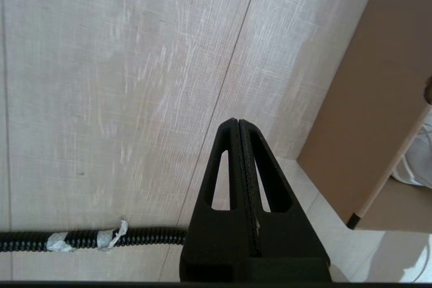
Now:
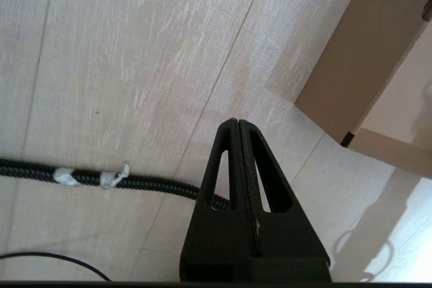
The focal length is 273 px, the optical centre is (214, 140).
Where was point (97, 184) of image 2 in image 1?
[95, 246]
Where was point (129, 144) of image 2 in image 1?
[123, 200]
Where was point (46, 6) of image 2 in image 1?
[4, 75]
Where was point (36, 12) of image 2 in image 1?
out of view
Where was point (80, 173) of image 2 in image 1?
[75, 237]
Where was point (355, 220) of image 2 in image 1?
[382, 238]
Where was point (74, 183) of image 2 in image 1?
[69, 249]
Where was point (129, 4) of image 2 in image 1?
[96, 57]
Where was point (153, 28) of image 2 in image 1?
[128, 79]
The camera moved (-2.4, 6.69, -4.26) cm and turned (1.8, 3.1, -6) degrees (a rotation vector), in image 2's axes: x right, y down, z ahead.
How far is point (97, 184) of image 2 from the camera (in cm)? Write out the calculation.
Match in image 1: (95, 246)
Lens distortion: small
Corrected for the turn = (95, 246) rotated by (-1.8, -3.1, 6) degrees = (64, 245)
Disparity in y = 245 − 184 = 61 px
Pixels from centre = 245 − 140 = 105 px
Depth = (focal length × move down − pixels from centre × move ahead) ÷ disparity = (273 × 6.69 − 105 × (-4.26)) ÷ 61 = (1826.37 − (-447.3)) ÷ 61 = 2273.67 ÷ 61 = 37.3 cm
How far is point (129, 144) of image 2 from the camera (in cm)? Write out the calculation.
Match in image 1: (123, 200)
Lens distortion: small
Corrected for the turn = (123, 200) rotated by (-1.8, -3.1, 6) degrees = (99, 199)
Disparity in y = 199 − 144 = 55 px
Pixels from centre = 199 − 140 = 59 px
Depth = (focal length × move down − pixels from centre × move ahead) ÷ disparity = (273 × 6.69 − 59 × (-4.26)) ÷ 55 = (1826.37 − (-251.34)) ÷ 55 = 2077.71 ÷ 55 = 37.8 cm
